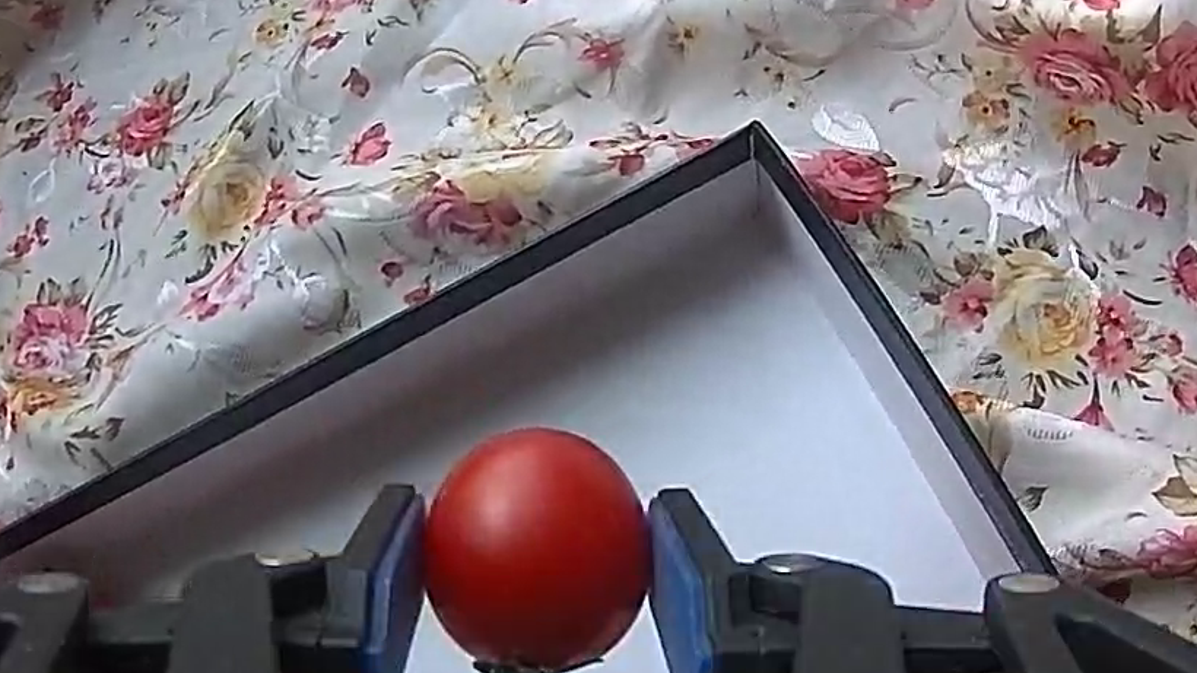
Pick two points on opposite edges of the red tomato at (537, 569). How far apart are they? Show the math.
True size ≈ 2.9 cm
Endpoints: (537, 428), (537, 672)
Apparent size = 672 - 428 = 244 px
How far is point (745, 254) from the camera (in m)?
0.268
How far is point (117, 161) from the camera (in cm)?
33.4
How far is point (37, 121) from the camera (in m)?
0.353
